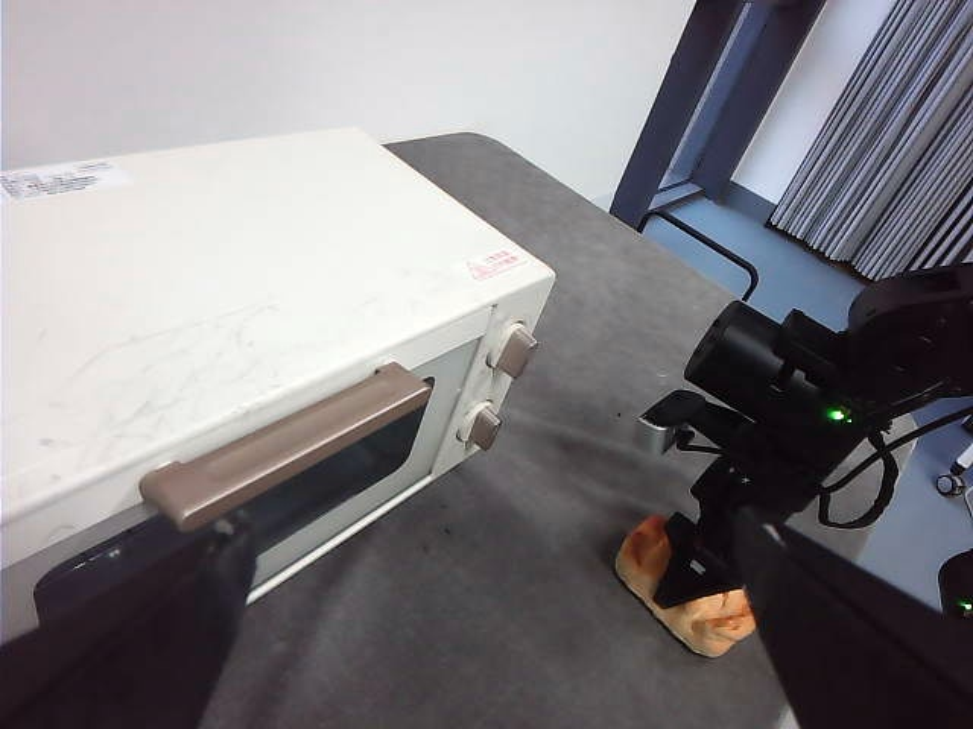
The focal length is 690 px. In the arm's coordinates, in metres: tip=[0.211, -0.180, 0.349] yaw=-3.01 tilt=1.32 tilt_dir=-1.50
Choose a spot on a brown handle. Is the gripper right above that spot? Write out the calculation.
Brown handle: at (193, 492)
Going straight down, the gripper lands: below the picture
Gap right in the picture ≈ -0.092 m
Gap up in the picture ≈ 0.104 m
Picture right, in the arm's axes = (cos(yaw), sin(yaw)) = (cos(-3.01), sin(-3.01)) = (-0.991, -0.131)
Picture up, in the arm's axes = (-sin(yaw), cos(yaw)) = (0.131, -0.991)
Move = gap right × picture right + gap up × picture up = -0.092 × (-0.991, -0.131) + 0.104 × (0.131, -0.991) = (0.105, -0.091) m
New position = tip + move = (0.211, -0.180) + (0.105, -0.091) = (0.316, -0.271) m
Length of the move = √(0.105² + (-0.091)²) = 0.139 m
Lined up (within 0.02 m)? 0.139 ≥ 0.02, so no
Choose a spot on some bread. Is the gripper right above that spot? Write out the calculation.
Bread: at (710, 623)
Going straight down, the gripper lands: below the picture
Gap right in the picture ≈ 0.220 m
Gap up in the picture ≈ 0.207 m
Picture right, in the arm's axes = (cos(yaw), sin(yaw)) = (cos(-3.01), sin(-3.01)) = (-0.991, -0.131)
Picture up, in the arm's axes = (-sin(yaw), cos(yaw)) = (0.131, -0.991)
Move = gap right × picture right + gap up × picture up = 0.220 × (-0.991, -0.131) + 0.207 × (0.131, -0.991) = (-0.191, -0.234) m
New position = tip + move = (0.211, -0.180) + (-0.191, -0.234) = (0.020, -0.414) m
Length of the move = √((-0.191)² + (-0.234)²) = 0.302 m
Lined up (within 0.02 m)? 0.302 ≥ 0.02, so no
